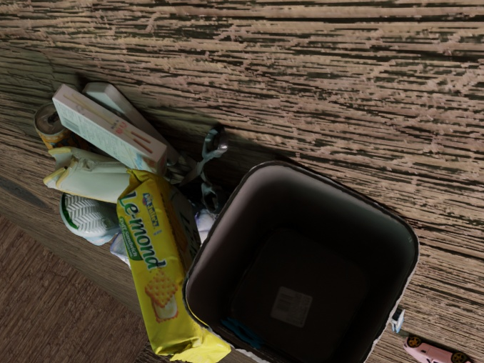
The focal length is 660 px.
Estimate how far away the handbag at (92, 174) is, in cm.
94.3
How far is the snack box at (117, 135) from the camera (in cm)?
83.3
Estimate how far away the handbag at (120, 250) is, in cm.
102.2
